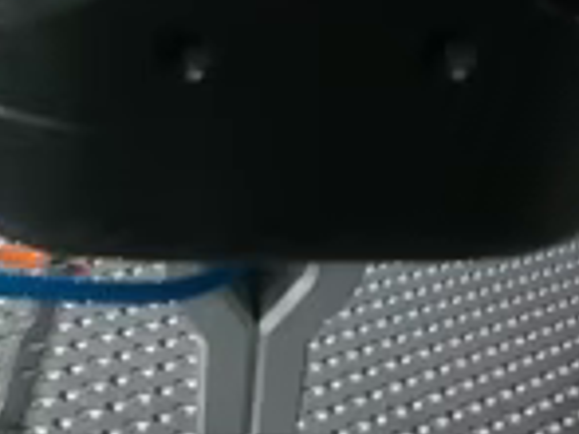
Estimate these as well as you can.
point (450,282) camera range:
71.1 cm
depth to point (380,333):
62.5 cm
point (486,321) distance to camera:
67.9 cm
